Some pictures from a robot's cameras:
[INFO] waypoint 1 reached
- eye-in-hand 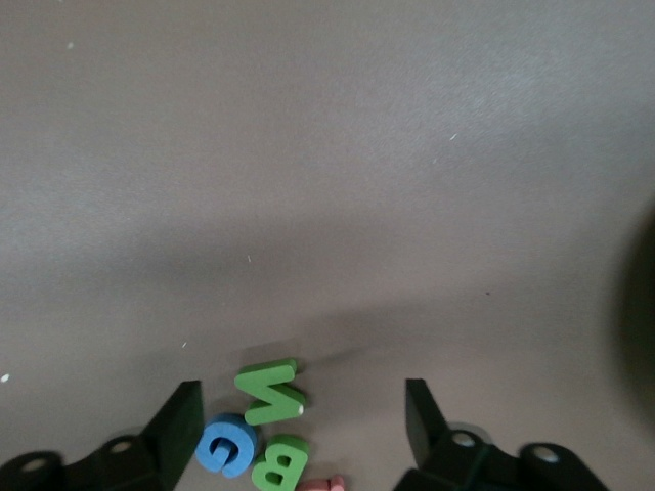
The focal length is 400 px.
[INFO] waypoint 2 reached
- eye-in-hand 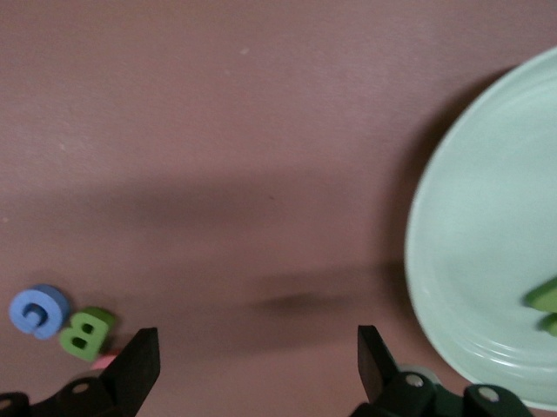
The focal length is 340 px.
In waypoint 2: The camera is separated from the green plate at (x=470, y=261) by 0.19m.
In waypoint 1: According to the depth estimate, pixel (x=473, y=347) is 0.21m from the camera.
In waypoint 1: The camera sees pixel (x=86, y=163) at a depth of 0.20m.
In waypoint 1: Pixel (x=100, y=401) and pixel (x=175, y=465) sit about 0.12m from each other.
